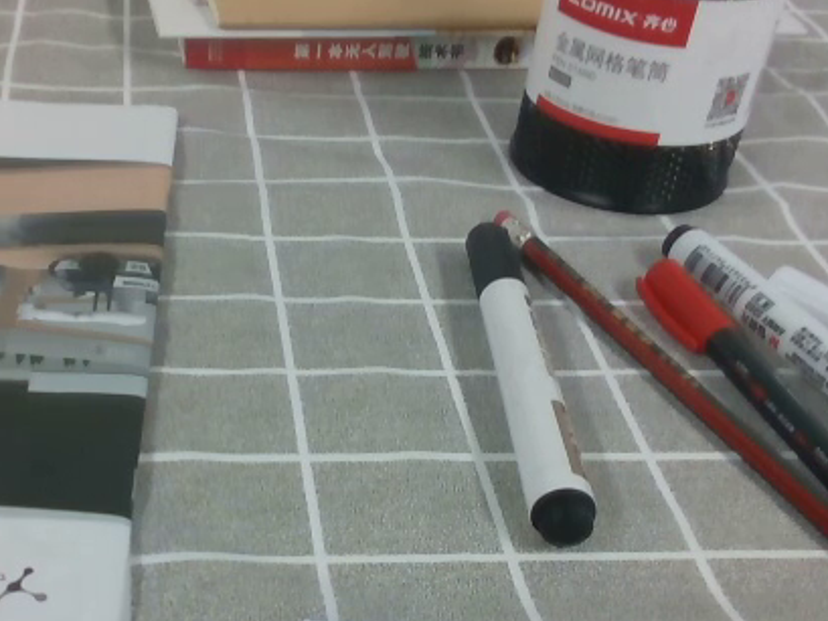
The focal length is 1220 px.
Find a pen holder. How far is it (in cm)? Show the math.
Position in the image: (648, 61)
Endpoints: (533, 55), (750, 104)
Apparent size = √((750 − 533)² + (104 − 55)²) = 222 px
Actual size ≈ 7.8 cm
Distance from the camera = focal length × actual size / apparent size = 1220 × 7.8 / 222 = 42.9 cm
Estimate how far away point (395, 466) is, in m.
0.332
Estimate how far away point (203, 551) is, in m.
0.303
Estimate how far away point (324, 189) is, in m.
0.452
